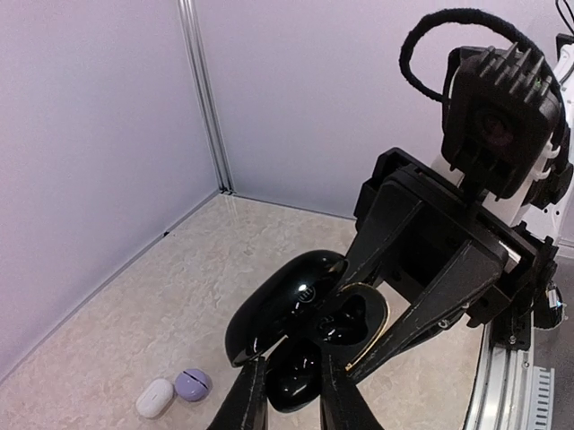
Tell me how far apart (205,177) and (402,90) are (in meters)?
0.580

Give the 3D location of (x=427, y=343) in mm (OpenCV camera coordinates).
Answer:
(207, 189, 413)

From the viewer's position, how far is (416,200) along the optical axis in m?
0.136

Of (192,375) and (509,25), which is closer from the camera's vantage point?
(509,25)

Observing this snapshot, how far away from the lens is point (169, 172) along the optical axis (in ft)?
2.521

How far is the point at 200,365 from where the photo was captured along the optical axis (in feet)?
1.425

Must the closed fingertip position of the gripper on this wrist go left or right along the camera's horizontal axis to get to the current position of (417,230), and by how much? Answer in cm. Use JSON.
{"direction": "right", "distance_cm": 5.9}

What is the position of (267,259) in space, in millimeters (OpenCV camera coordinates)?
(-40, 87, 625)

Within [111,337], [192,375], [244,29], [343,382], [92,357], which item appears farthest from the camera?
[244,29]

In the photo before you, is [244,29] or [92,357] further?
[244,29]

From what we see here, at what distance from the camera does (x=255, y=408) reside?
6.9cm

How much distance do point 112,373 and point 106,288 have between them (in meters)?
0.227

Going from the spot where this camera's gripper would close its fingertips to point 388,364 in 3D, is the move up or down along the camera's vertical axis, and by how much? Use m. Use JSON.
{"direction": "down", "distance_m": 0.158}

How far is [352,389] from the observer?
0.074 m

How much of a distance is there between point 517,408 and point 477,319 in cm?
31.7

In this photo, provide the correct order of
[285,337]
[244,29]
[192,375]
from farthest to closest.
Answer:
[244,29] → [192,375] → [285,337]

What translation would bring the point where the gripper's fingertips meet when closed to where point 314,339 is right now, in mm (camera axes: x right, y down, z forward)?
(8, -9, 7)

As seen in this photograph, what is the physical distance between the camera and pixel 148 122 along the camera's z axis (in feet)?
2.223

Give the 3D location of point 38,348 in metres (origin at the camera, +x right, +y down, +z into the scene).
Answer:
(-0.508, 0.269, 0.463)

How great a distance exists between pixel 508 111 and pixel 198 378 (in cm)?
45.5

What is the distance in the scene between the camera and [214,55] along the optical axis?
727mm

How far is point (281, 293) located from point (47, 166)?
2.017 feet

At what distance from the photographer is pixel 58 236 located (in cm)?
53.1

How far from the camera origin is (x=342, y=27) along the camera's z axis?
54.3 centimetres

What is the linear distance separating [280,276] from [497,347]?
1.488 feet

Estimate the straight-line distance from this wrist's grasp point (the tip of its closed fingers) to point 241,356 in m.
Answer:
0.017

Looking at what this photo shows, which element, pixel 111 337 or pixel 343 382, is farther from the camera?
pixel 111 337
